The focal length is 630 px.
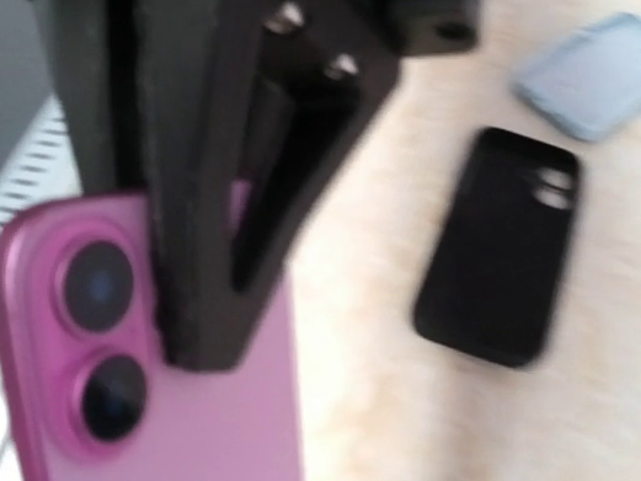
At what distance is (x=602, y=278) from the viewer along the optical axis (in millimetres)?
340

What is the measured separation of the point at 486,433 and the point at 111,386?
0.792 ft

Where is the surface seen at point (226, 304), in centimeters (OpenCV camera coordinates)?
(-1.6, 1.1, 10.8)

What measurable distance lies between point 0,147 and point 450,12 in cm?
36.3

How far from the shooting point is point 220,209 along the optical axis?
100 millimetres

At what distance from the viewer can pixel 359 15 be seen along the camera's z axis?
0.11 m

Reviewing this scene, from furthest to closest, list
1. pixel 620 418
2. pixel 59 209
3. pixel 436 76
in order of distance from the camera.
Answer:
pixel 436 76, pixel 620 418, pixel 59 209

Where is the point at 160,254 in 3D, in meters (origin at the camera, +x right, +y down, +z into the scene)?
(-0.026, 0.002, 0.100)

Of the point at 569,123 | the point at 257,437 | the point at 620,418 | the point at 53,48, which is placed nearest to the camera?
the point at 53,48

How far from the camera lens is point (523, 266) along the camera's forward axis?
1.116 ft

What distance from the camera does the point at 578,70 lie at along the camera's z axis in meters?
0.43

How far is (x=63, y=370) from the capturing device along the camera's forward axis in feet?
0.28

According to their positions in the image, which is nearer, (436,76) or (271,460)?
(271,460)

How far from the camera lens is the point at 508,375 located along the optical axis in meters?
0.31

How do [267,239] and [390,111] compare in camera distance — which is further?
[390,111]

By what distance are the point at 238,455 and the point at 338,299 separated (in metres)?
0.21

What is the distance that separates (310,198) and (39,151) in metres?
0.32

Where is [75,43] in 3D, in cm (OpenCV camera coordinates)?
(-4.3, -3.5, 10.3)

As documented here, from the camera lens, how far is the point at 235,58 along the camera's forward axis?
9.1 cm

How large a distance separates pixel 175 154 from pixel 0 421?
260 millimetres

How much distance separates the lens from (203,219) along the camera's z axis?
0.10 m

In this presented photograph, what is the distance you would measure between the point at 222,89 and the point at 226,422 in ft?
0.21

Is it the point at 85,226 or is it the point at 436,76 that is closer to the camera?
the point at 85,226
